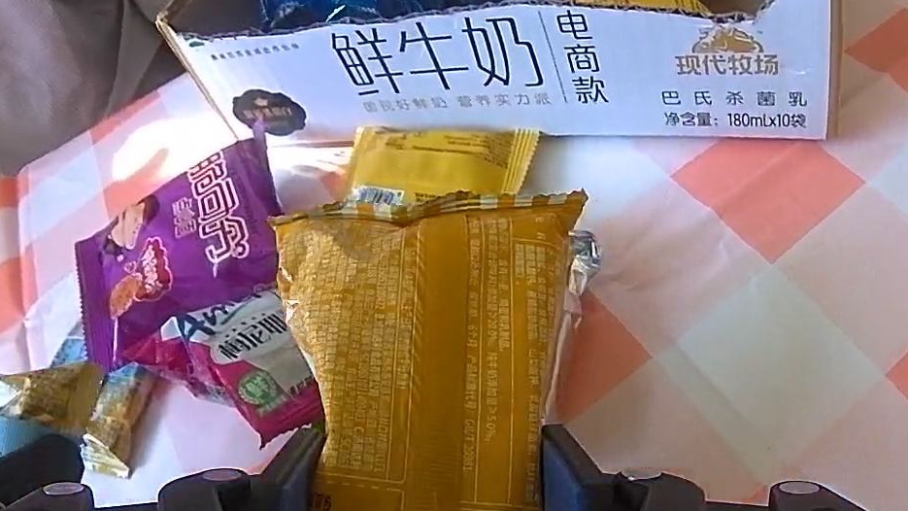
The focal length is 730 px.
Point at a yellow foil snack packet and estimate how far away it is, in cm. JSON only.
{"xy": [394, 169], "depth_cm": 28.4}
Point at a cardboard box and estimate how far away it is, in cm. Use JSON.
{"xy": [556, 68], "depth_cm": 25.6}
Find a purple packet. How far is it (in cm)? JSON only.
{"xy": [189, 248], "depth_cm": 27.5}
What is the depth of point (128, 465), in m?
0.27
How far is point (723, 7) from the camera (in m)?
0.30
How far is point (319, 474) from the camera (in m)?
0.12
